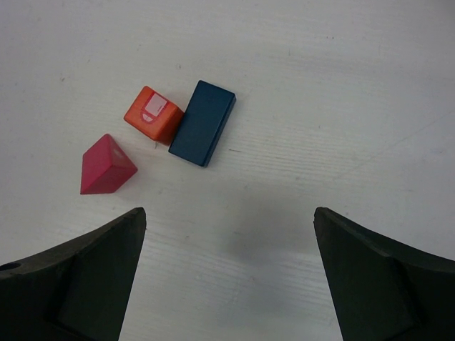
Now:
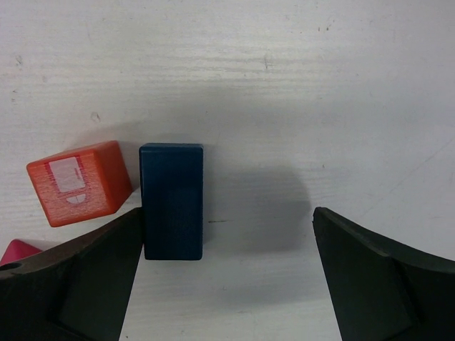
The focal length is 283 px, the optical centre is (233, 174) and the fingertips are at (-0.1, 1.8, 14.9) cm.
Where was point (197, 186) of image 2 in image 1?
[222, 114]
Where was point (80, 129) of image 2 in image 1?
[167, 72]
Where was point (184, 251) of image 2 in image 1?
[196, 156]
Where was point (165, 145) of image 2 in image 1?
[214, 87]
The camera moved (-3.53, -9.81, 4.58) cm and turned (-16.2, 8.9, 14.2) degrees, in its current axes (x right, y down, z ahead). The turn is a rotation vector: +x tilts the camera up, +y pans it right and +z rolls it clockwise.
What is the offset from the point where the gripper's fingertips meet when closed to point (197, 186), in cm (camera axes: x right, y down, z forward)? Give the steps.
Same point in image 1: (222, 114)
Lens distortion: small
Corrected for the turn = (222, 114) rotated by (16.2, -8.9, -14.2) degrees = (147, 32)
Disparity in y = 32 - 186 = -154 px
Pixels from centre = 32 - 174 = -142 px
Depth = (focal length * move down - pixels from centre * move ahead) / disparity = (283 * (-9.81) - (-142) * 4.58) / (-154) = (-2776.23 - (-650.36)) / (-154) = -2125.87 / (-154) = 13.8 cm
Right of the camera = (x - centre x) * depth / focal length = (197 - 233) * 13.8 / 283 = -1.8 cm
Down from the camera = (y - centre y) * depth / focal length = (186 - 174) * 13.8 / 283 = 0.6 cm
From the fingertips = (right, down, depth) - fingertips = (-1.8, 0.6, 13.8) - (-0.1, 1.8, 14.9) = (-1.7, -1.2, -1.1) cm
Between the fingers? maybe
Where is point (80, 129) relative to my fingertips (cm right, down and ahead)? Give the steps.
Same point in image 1: (167, 72)
Lens distortion: small
Corrected for the turn = (167, 72) rotated by (16.2, -8.9, -14.2) degrees = (64, -10)
Disparity in y = -10 - 129 = -139 px
Pixels from centre = -10 - 174 = -184 px
Depth = (focal length * move down - pixels from centre * move ahead) / disparity = (283 * (-9.81) - (-184) * 4.58) / (-139) = (-2776.23 - (-842.72)) / (-139) = -1933.51 / (-139) = 13.9 cm
Right of the camera = (x - centre x) * depth / focal length = (80 - 233) * 13.9 / 283 = -7.5 cm
Down from the camera = (y - centre y) * depth / focal length = (129 - 174) * 13.9 / 283 = -2.2 cm
From the fingertips = (right, down, depth) - fingertips = (-7.5, -2.2, 13.9) - (-0.1, 1.8, 14.9) = (-7.4, -4.0, -1.0) cm
Between the fingers? no
